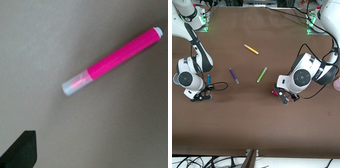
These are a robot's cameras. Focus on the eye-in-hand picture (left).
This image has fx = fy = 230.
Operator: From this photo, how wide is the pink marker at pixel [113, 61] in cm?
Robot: About 1.5 centimetres.
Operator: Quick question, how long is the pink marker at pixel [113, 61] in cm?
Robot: About 12.9 centimetres.
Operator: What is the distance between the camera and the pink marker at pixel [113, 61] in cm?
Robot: About 24.7 centimetres.
